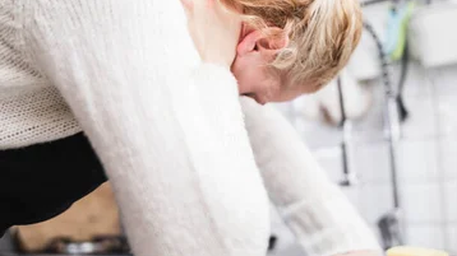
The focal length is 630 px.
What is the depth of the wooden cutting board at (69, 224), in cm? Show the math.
Edges: (24, 251), (117, 205)
Physical size ≈ 29.2 cm
Size in the image = √((117 − 24)² + (251 − 205)²) = 104 px
Distance from the camera = focal length × physical size ÷ size in the image = 630 × 29.2 ÷ 104 = 176.9 cm
